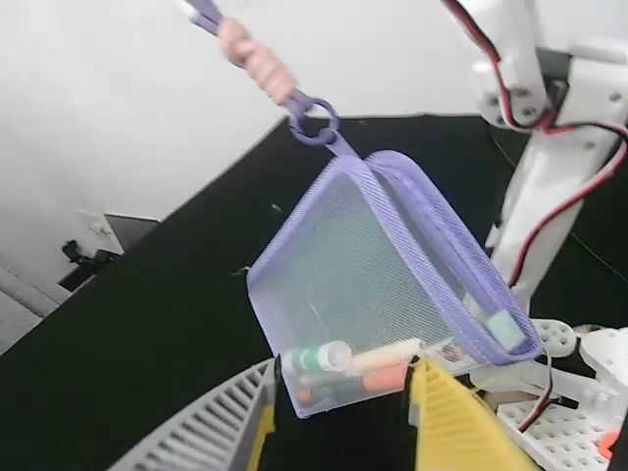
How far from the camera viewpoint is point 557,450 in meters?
0.311

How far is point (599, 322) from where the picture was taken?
384 millimetres

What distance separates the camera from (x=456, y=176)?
607 millimetres

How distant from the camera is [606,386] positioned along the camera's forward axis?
12.77 inches

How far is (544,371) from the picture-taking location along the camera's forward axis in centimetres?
35.1

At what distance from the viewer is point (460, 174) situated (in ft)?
1.986

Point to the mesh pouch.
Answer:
(372, 285)
